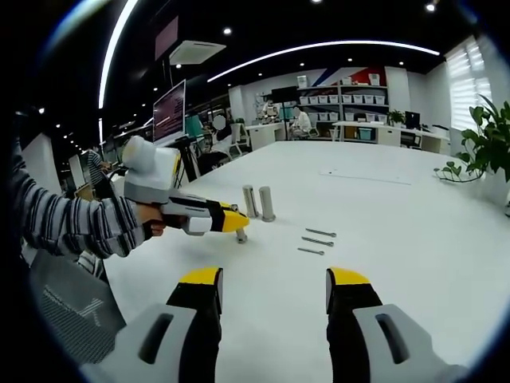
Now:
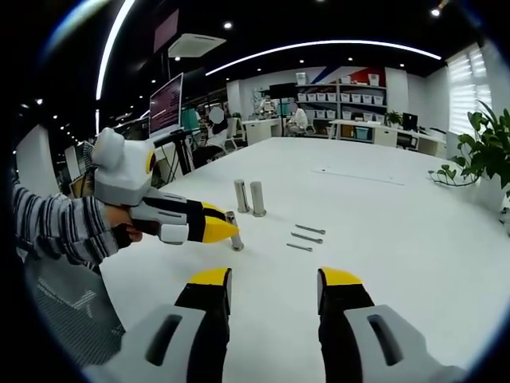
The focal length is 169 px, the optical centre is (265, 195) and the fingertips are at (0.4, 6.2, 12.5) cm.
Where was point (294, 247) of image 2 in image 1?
[305, 251]
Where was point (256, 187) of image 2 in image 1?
[264, 192]
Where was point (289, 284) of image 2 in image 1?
[300, 287]
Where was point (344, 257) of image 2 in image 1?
[354, 258]
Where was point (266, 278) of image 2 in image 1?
[277, 281]
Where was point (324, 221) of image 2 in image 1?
[334, 224]
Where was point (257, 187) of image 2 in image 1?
[266, 192]
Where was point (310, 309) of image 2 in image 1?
[318, 308]
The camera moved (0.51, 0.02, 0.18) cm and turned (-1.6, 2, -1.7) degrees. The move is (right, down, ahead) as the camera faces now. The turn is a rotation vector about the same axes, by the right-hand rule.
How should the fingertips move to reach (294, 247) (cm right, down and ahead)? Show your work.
Match in image 1: (305, 251)
Lens distortion: small
Corrected for the turn = (305, 251) rotated by (1.6, -2, 1.7) degrees = (297, 246)
Shift in x = 297 - 294 = 3 px, too small to triangulate
Estimated depth ~ 23.8 cm
Right of the camera ~ 4.2 cm
Down from the camera ~ 7.7 cm
Offset = (right, down, depth) - fingertips = (4.2, 7.7, 23.8) - (0.4, 6.2, 12.5) = (3.8, 1.5, 11.3) cm
Would the fingertips close on that exact spot? no
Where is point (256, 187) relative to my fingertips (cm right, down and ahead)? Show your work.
Match in image 1: (264, 192)
Lens distortion: small
Corrected for the turn = (264, 192) rotated by (1.6, -2, 1.7) degrees = (258, 187)
Shift in x = 258 - 256 = 2 px, too small to triangulate
Estimated depth ~ 29.4 cm
Right of the camera = (x - centre x) * depth / focal length = (256 - 265) * 29.4 / 169 = -1.6 cm
Down from the camera = (y - centre y) * depth / focal length = (187 - 195) * 29.4 / 169 = -1.4 cm
Offset = (right, down, depth) - fingertips = (-1.6, -1.4, 29.4) - (0.4, 6.2, 12.5) = (-2.0, -7.6, 16.9) cm
Would the fingertips close on that exact spot? no
